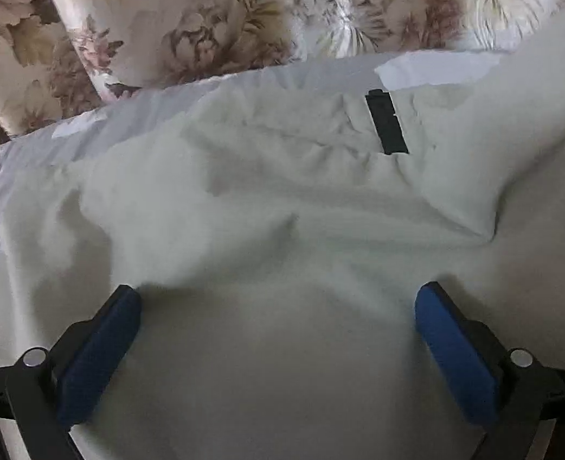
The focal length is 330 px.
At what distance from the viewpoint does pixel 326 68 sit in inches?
9.92

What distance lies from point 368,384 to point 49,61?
46.7 cm

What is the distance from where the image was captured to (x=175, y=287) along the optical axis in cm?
12.3

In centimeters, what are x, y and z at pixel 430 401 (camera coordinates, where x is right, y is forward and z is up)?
(4.8, 9.1, -5.6)

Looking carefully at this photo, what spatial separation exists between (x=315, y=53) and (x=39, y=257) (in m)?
0.349

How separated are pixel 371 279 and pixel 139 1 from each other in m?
0.291

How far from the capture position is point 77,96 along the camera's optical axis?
370 mm

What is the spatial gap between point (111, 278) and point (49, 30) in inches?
14.97

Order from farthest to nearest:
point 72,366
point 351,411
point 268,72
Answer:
1. point 268,72
2. point 351,411
3. point 72,366

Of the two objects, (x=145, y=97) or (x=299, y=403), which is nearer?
(x=299, y=403)

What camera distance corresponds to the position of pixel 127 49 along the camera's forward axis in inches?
9.90

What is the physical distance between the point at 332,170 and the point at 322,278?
45mm

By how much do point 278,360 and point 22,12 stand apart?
448 mm

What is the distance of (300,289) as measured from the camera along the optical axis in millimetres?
118

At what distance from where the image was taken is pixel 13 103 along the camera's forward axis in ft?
0.948

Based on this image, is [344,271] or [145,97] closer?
[344,271]

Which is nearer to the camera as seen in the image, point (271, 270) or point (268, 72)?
point (271, 270)

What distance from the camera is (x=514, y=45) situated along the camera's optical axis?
0.300m

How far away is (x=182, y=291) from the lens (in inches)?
4.79

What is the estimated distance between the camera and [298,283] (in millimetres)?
119

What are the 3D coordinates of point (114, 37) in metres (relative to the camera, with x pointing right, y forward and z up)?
(-0.151, 0.237, 0.169)

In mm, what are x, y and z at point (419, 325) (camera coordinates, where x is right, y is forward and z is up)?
(46, 104, -33)

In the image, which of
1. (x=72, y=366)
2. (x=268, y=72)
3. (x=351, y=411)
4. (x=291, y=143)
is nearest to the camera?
(x=72, y=366)
